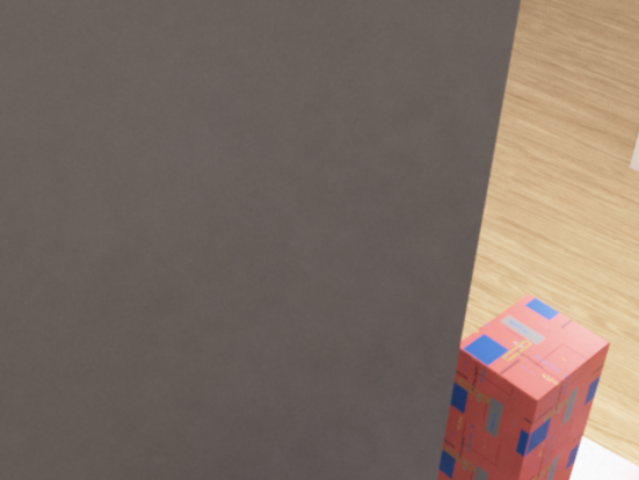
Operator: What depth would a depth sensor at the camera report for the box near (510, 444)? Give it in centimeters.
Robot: 61.8 centimeters
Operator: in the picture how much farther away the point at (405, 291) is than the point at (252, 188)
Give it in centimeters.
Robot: 6.9 centimeters
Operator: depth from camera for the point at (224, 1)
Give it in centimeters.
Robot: 36.3 centimeters
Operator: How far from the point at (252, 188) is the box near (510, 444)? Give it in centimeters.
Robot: 28.8 centimeters
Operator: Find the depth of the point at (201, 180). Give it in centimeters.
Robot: 40.3 centimeters
